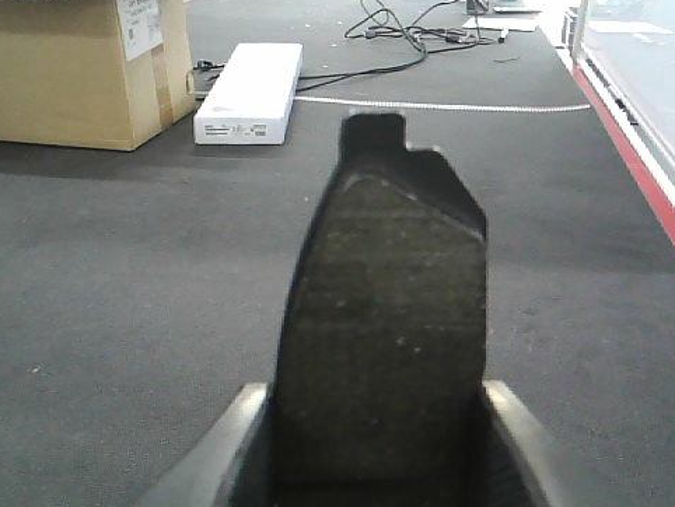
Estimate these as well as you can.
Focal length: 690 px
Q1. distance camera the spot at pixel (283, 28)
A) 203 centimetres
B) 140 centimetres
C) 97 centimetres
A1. A

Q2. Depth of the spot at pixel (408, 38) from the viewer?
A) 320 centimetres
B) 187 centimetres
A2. B

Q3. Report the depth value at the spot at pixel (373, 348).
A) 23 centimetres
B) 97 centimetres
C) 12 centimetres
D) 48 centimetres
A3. C

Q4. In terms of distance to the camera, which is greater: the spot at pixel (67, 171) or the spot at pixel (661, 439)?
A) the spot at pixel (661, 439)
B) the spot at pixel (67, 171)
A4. B

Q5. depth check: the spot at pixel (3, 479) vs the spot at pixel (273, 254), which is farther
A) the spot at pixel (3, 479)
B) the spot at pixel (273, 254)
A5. B

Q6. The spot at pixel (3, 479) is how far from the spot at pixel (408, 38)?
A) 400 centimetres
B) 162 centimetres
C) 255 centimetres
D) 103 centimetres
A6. B

